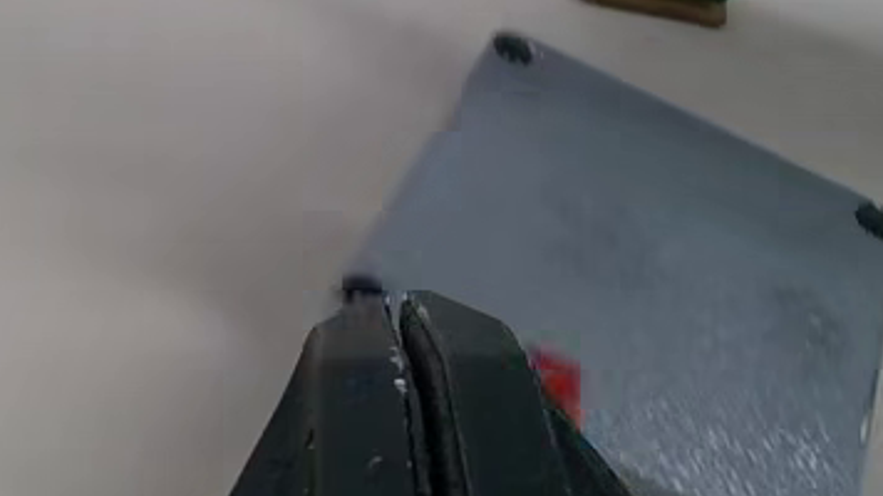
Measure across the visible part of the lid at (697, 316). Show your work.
Physical span ≈ 8.4 cm
Edge pixels: (467, 84), (860, 480)
Apparent span = √((860 - 467)² + (480 - 84)²) = 558 px
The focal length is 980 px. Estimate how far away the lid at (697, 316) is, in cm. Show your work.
Distance from the camera = focal length × physical span / apparent span = 980 × 8.4 / 558 = 14.8 cm
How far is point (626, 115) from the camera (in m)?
0.170
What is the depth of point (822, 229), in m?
0.162
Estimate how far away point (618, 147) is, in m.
0.166
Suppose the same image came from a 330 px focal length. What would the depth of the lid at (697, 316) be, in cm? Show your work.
Distance from the camera = focal length × physical span / apparent span = 330 × 8.4 / 558 = 5.0 cm
